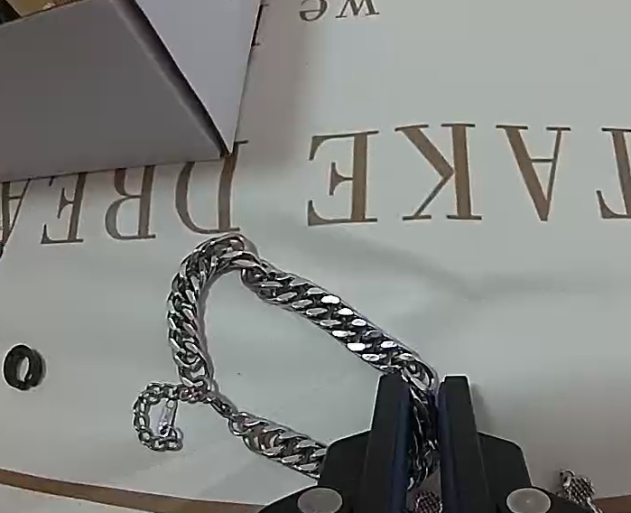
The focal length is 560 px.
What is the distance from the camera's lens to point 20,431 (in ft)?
0.483

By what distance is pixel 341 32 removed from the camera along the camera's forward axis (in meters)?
0.165

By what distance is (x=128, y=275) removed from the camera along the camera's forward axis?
0.154m

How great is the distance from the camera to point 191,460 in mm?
134

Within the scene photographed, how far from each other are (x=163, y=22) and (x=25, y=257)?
0.097 m

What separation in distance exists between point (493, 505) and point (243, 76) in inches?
5.34

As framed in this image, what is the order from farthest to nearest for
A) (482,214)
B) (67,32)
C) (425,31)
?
(425,31), (482,214), (67,32)

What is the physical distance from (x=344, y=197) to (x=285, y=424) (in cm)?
6.0

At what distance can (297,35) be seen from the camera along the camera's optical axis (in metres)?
0.168

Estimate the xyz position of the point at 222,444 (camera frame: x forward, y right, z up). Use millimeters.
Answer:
(134, -25, -47)

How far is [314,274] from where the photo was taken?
5.59 inches

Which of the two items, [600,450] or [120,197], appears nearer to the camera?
[600,450]

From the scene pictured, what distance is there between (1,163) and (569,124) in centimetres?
17.7

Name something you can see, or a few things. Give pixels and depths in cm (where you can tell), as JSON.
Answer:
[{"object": "black ring", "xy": [23, 356]}, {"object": "white cardboard box", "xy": [1, 105], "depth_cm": 13.0}, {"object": "thick silver chain bracelet", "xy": [281, 295]}, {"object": "cream cloth", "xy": [516, 105], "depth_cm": 14.5}]

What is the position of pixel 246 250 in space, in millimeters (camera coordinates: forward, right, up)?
(148, -18, 2)

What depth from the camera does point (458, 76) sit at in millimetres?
152

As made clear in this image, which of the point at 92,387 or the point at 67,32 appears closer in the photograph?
the point at 67,32

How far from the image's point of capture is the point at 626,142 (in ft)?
0.445
